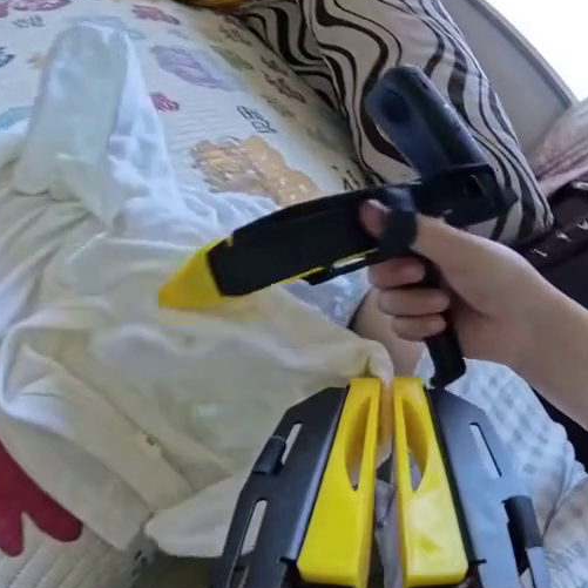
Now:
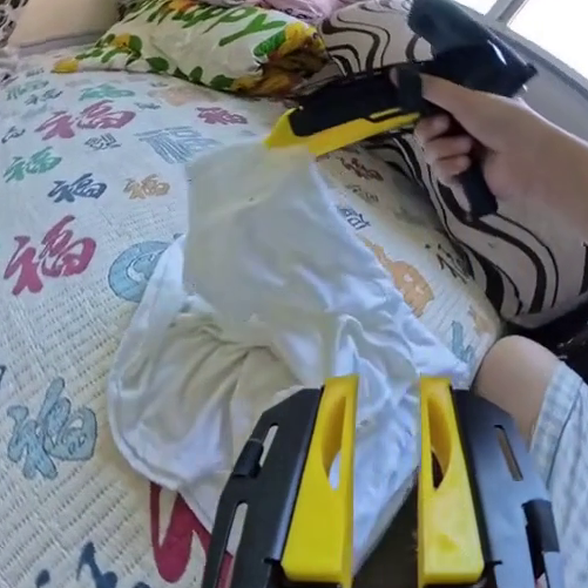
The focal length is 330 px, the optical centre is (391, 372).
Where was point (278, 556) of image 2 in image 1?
on the gripper
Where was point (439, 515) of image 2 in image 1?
moved
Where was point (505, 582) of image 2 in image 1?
on the gripper
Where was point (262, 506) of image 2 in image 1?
on the gripper
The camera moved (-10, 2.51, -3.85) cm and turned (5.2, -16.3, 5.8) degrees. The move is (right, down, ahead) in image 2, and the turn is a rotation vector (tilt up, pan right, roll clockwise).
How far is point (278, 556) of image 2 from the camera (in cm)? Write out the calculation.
Match in image 1: it moves with the camera, so can't triangulate
Depth by eye ≈ 6.2 cm
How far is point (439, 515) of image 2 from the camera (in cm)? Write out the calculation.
Match in image 1: it moved, so can't triangulate
Depth by eye ≈ 7.2 cm
